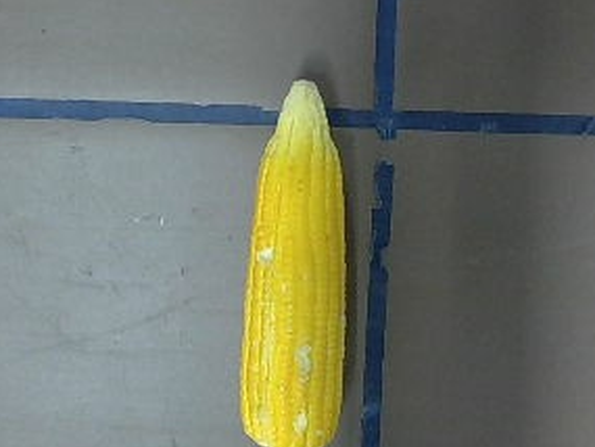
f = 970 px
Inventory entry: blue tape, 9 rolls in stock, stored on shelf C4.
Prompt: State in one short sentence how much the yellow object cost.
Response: The photo doesn't show what the yellow object cost, so I can't tell.

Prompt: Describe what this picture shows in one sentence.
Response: A yellow ear of corn with a few whitish patches lies on a grey surface marked with crossing strips of blue tape.

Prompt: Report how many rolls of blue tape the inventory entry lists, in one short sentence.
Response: The entry lists 9 rolls of blue tape.

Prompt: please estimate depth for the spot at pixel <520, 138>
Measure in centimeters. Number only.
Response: 49.1

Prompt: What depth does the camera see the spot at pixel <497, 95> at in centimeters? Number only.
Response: 48.6

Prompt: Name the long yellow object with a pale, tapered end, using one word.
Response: Corn

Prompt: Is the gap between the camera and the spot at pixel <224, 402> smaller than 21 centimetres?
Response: Nope

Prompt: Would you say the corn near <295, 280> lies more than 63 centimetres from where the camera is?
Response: Nope

